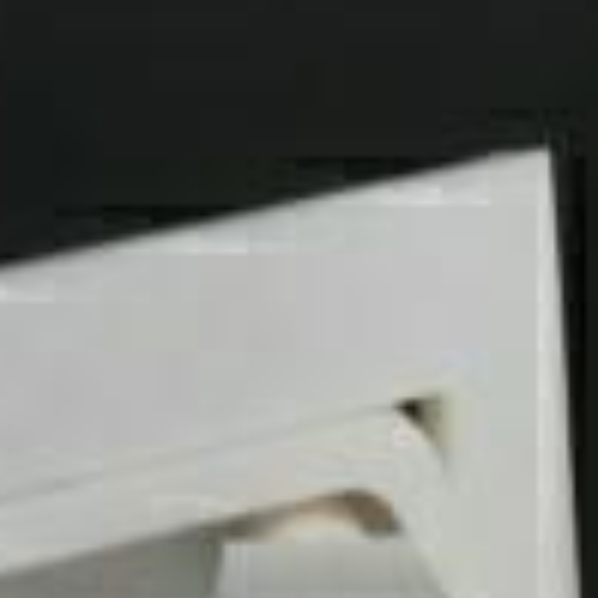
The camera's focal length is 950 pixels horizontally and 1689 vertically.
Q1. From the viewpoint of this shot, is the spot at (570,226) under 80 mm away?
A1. Nope.

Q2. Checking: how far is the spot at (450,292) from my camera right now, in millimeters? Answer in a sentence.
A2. The estimated depth of the spot at (450,292) from the camera is 159 mm.

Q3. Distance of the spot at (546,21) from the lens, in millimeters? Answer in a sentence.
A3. From where the picture was taken, the spot at (546,21) is about 188 mm away.

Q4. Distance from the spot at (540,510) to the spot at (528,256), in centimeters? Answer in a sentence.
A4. The distance from the spot at (528,256) to the spot at (540,510) is 2.4 cm.

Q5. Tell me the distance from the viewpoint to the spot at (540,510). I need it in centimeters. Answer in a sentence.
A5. Relative to the camera, the spot at (540,510) sits at a depth of 16.1 cm.

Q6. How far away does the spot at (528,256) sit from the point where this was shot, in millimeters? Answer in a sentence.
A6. The spot at (528,256) is at a depth of 160 mm.

